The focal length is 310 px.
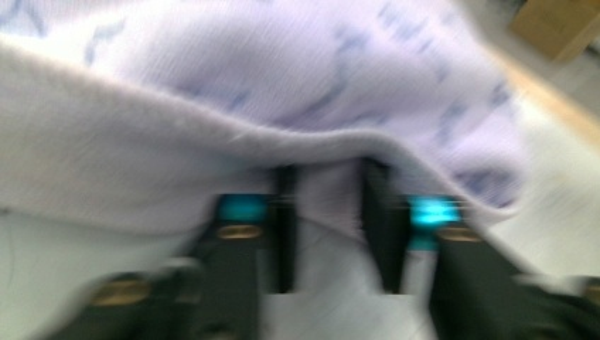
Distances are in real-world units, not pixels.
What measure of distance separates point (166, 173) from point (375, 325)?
0.092 meters

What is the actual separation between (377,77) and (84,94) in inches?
3.12

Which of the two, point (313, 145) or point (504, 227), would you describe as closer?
point (313, 145)

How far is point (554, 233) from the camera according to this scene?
6.82 inches

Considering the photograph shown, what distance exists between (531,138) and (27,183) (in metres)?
0.294

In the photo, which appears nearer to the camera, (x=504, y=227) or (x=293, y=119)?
(x=293, y=119)

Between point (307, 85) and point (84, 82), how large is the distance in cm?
5.6

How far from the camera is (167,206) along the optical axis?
0.306 ft

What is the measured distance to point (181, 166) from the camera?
0.086m

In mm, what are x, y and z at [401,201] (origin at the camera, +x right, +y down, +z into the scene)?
(26, 8, 79)

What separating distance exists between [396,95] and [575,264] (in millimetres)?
152

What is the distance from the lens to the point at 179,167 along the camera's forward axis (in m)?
0.086

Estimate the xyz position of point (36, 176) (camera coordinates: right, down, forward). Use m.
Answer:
(-0.073, 0.002, 0.084)

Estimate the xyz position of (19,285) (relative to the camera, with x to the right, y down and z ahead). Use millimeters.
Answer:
(-86, 35, 94)

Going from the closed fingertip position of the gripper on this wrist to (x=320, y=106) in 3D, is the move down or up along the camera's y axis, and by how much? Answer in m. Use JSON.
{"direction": "up", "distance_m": 0.026}

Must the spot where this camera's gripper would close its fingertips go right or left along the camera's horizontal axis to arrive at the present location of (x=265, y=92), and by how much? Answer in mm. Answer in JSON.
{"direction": "left", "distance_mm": 20}

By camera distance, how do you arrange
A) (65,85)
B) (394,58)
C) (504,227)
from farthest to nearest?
(504,227), (394,58), (65,85)

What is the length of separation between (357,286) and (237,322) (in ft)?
0.276

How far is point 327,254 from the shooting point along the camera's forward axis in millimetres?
118

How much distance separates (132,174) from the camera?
0.279 ft

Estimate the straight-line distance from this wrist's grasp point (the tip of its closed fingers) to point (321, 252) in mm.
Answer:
25

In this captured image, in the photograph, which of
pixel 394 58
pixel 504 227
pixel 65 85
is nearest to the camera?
pixel 65 85

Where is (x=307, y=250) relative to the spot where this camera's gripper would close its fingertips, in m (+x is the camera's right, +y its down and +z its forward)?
(-0.007, 0.023, 0.003)

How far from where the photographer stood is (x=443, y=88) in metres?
0.106

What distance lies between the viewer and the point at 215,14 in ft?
0.267

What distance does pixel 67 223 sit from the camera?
0.088 m

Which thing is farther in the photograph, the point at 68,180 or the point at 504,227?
the point at 504,227
